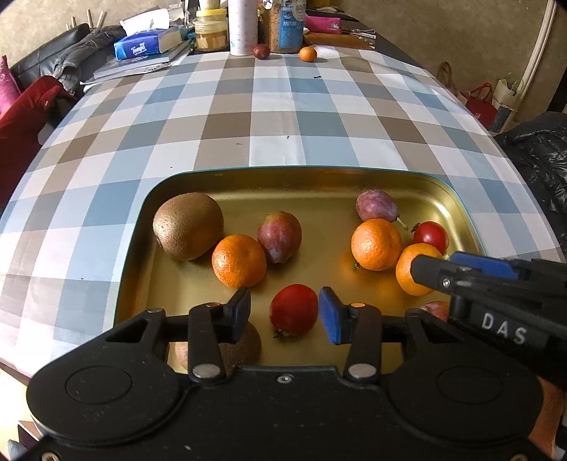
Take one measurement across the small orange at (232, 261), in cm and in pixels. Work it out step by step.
Actual size ~ 3.9 cm
Endpoints: (211, 264), (265, 257)
Size in the image = sqrt((265 - 211)**2 + (264 - 257)**2) = 54 px
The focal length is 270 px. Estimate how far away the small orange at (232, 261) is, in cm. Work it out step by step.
Depth = focal length * actual size / size in the image = 270 * 3.9 / 54 = 19.5 cm
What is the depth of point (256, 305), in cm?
19.6
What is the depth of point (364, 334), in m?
0.078
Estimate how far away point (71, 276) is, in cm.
19.5
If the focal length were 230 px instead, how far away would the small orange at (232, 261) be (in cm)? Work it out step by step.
Depth = focal length * actual size / size in the image = 230 * 3.9 / 54 = 16.6 cm
